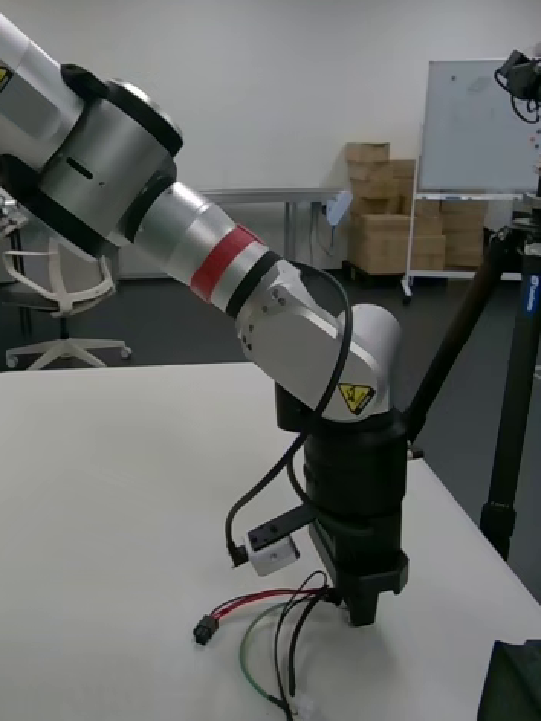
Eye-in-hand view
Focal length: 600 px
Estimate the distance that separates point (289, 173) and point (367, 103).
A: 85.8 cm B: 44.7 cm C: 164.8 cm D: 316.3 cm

A

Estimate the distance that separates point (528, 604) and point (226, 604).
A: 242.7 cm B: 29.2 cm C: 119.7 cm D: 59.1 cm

B

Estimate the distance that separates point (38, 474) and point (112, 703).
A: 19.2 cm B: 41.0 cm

B

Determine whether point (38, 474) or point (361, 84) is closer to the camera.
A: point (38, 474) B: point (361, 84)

A

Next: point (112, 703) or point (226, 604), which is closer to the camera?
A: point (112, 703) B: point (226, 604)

A

